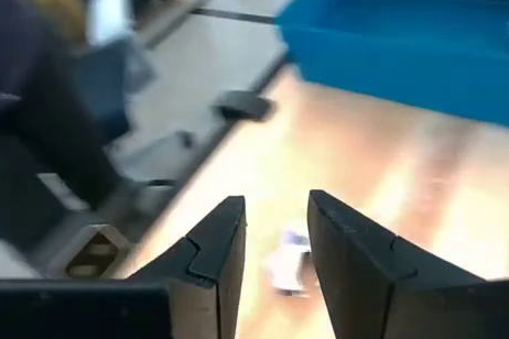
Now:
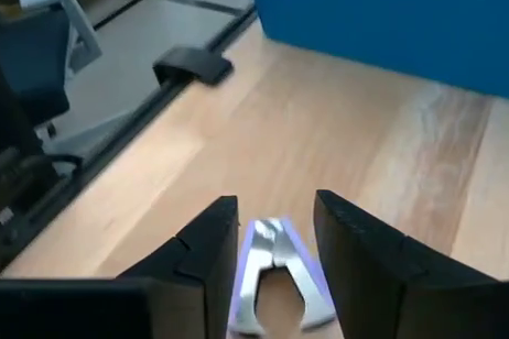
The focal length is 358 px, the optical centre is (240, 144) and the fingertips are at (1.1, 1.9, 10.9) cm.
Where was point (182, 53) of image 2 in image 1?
[236, 97]
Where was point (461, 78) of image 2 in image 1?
[454, 109]
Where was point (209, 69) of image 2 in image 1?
[258, 109]
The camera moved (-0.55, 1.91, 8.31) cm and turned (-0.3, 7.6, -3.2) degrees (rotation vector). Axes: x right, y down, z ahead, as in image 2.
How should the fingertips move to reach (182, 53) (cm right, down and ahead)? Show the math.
In image 1: (236, 97)
Lens distortion: small
Without the rotation = (236, 97) rotated by (0.3, -7.6, 3.2) degrees = (191, 93)
Parallax in y = 93 - 53 = 40 px
Pixels from centre = 93 - 144 = -51 px
Depth = (focal length · move down - pixels from centre · move ahead) / parallax = (358 · 1.91 - (-51) · 8.31) / 40 = (683.78 - (-423.81)) / 40 = 1107.59 / 40 = 27.7 cm
Right of the camera = (x - centre x) · depth / focal length = (182 - 240) · 27.7 / 358 = -4.5 cm
Down from the camera = (y - centre y) · depth / focal length = (53 - 144) · 27.7 / 358 = -7.0 cm
From the fingertips = (right, down, depth) - fingertips = (-4.5, -7.0, 27.7) - (1.1, 1.9, 10.9) = (-5.6, -8.9, 16.8) cm
If I closed now, would that point be between the fingertips? no
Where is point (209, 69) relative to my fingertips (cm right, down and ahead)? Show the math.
In image 1: (258, 109)
Lens distortion: small
Without the rotation = (258, 109) rotated by (0.3, -7.6, 3.2) degrees = (212, 107)
Parallax in y = 107 - 69 = 38 px
Pixels from centre = 107 - 144 = -37 px
Depth = (focal length · move down - pixels from centre · move ahead) / parallax = (358 · 1.91 - (-37) · 8.31) / 38 = (683.78 - (-307.47)) / 38 = 991.25 / 38 = 26.1 cm
Right of the camera = (x - centre x) · depth / focal length = (209 - 240) · 26.1 / 358 = -2.3 cm
Down from the camera = (y - centre y) · depth / focal length = (69 - 144) · 26.1 / 358 = -5.5 cm
From the fingertips = (right, down, depth) - fingertips = (-2.3, -5.5, 26.1) - (1.1, 1.9, 10.9) = (-3.4, -7.4, 15.2) cm
If I closed now, would that point be between the fingertips? no
